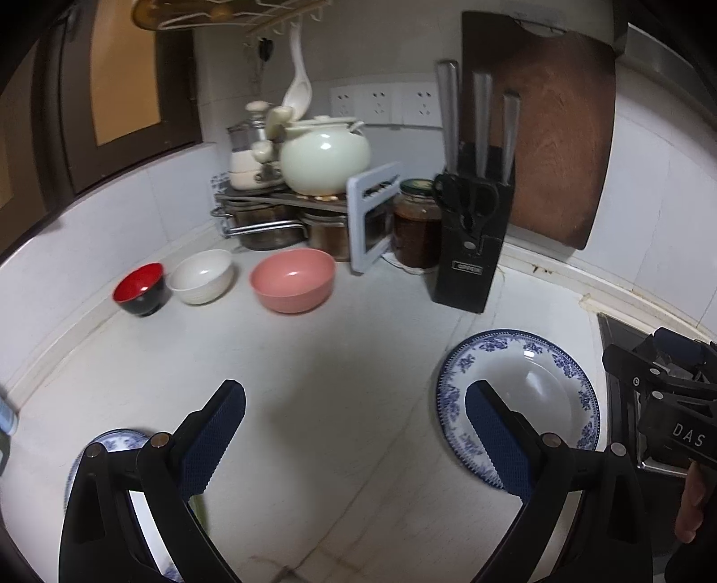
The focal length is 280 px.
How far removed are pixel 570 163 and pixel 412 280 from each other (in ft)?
1.054

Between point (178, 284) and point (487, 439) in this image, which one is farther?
point (178, 284)

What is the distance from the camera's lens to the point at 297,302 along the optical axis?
1.108ft

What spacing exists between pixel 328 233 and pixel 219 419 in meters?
0.391

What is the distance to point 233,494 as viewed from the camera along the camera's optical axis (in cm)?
18.4

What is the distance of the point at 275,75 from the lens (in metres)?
0.380

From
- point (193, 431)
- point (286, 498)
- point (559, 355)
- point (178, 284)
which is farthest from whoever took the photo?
point (178, 284)

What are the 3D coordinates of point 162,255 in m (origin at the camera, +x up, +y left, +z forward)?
(0.101, 0.402, 0.470)

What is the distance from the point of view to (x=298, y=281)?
40.9cm

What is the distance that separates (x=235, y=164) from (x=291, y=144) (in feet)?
0.571

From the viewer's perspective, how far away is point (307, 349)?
323mm

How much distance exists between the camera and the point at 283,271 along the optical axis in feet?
1.342

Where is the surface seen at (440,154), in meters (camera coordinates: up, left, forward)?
(0.259, -0.148, 0.415)

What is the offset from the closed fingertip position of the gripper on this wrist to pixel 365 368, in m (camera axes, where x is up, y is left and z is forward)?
(-0.037, -0.012, 0.167)

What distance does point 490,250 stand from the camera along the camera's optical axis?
0.304 metres

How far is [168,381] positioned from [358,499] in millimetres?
264

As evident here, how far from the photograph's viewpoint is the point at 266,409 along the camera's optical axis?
0.848 feet

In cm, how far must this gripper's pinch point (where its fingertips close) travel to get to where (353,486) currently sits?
13.6

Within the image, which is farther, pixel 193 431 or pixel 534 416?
pixel 534 416

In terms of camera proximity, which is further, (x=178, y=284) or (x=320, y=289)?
(x=178, y=284)

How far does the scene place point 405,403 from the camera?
0.260 m

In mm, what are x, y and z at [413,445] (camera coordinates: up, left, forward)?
(-129, -53, 224)

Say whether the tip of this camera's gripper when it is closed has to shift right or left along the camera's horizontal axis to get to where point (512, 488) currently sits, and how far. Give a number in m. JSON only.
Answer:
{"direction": "right", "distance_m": 0.047}

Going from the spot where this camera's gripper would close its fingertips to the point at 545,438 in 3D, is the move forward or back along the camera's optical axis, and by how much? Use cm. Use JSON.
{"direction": "back", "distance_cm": 6.9}

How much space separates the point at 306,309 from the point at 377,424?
18.0 cm

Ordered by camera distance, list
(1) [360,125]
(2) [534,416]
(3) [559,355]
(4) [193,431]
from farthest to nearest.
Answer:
(1) [360,125] → (3) [559,355] → (2) [534,416] → (4) [193,431]

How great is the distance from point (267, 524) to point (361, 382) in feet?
0.568
